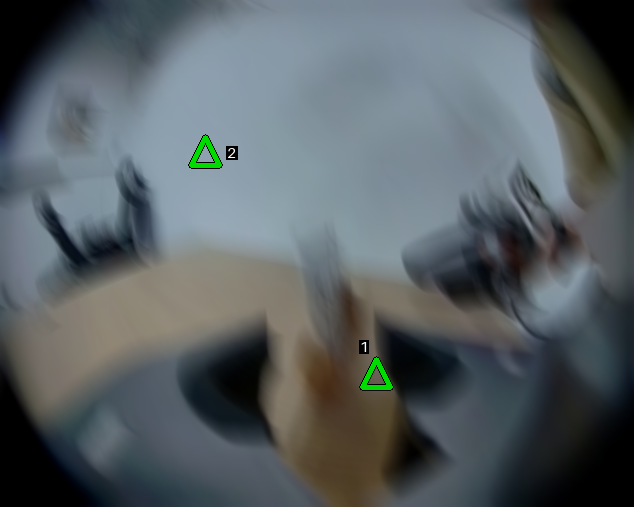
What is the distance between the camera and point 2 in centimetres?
41.1
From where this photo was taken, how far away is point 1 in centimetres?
13.6
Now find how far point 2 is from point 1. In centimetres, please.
76.7
